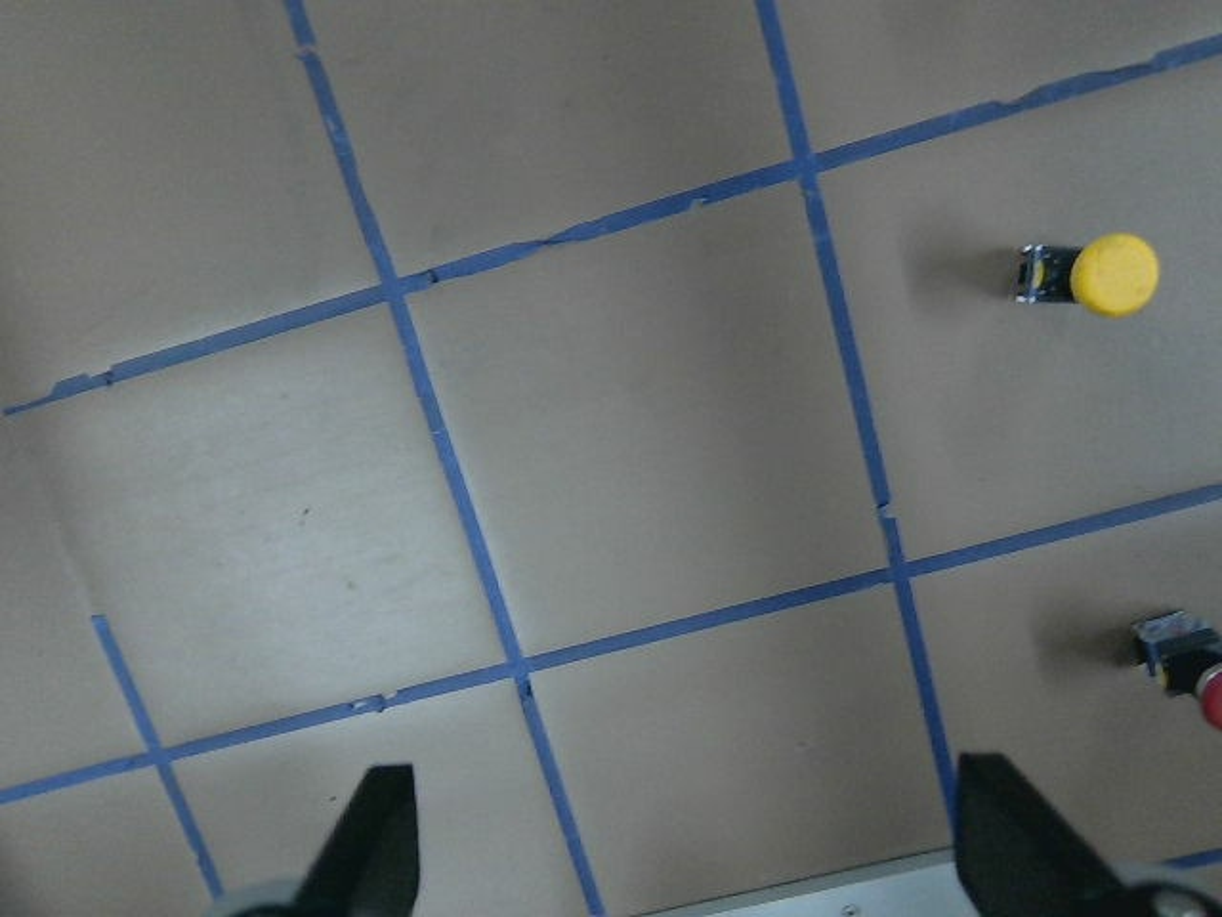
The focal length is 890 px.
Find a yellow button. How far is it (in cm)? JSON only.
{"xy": [1114, 277], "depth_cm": 41.0}
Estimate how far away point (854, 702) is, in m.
0.548
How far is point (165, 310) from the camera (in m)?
0.509
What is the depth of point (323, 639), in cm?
55.3
